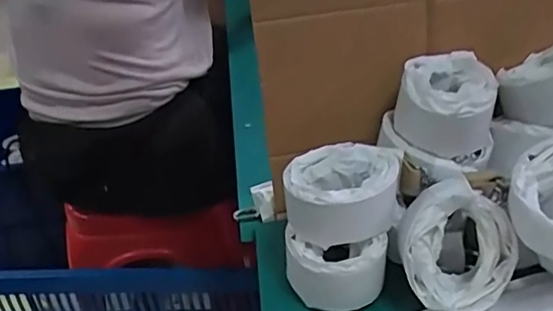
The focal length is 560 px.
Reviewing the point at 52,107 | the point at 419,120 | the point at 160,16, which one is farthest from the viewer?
the point at 52,107

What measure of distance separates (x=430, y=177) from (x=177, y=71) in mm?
516

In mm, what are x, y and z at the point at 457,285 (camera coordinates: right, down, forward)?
(148, 106, 459)

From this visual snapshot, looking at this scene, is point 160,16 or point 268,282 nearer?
point 268,282

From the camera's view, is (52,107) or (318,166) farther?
(52,107)

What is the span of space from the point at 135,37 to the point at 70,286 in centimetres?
46.2

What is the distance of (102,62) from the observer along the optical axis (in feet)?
2.886

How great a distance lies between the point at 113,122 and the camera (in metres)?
0.878

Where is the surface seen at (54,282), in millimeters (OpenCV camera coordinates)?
(-394, 225, 997)

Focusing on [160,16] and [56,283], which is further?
[56,283]

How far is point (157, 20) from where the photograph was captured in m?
0.834

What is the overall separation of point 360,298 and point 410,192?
106 mm

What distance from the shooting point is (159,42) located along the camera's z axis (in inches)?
33.77

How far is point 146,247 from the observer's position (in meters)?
1.037

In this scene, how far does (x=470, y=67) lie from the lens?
519 millimetres

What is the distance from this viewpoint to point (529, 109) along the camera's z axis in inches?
19.08

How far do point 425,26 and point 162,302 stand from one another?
2.408 feet

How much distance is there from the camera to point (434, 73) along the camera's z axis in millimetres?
518

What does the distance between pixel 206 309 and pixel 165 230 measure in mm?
163

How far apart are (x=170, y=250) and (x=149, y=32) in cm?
40.4

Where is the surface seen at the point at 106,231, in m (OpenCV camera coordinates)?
(-0.311, 0.139, 1.028)

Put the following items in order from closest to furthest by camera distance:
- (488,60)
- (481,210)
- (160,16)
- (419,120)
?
(481,210)
(419,120)
(488,60)
(160,16)

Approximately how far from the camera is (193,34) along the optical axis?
2.920 feet
